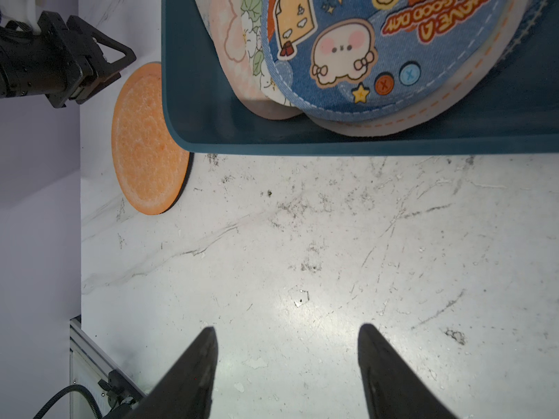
Moving straight along its axis, the tool tip reaches the level of the sheep-print coaster @ [358, 58] after 142 mm.
For the fingers to line up with the sheep-print coaster @ [358, 58], the hand should shift 53 mm right.
The up/down move of the end effector in its own frame that lines it up with the sheep-print coaster @ [358, 58] is 101 mm up.
